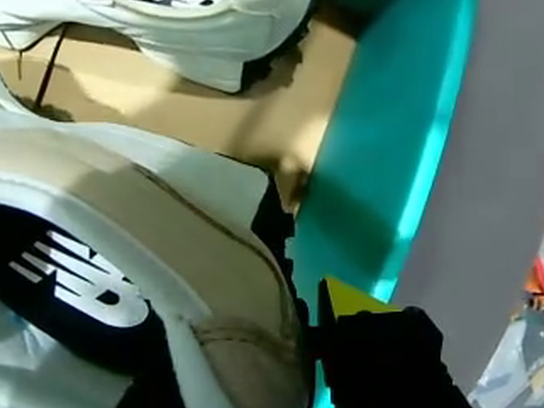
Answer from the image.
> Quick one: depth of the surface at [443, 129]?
Around 12.4 cm.
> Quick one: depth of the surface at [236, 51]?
Around 17.4 cm.
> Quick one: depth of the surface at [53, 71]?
Around 21.6 cm.
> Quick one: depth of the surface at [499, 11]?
Around 26.3 cm.
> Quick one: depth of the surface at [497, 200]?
Around 29.8 cm.
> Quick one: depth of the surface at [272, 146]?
Around 24.8 cm.
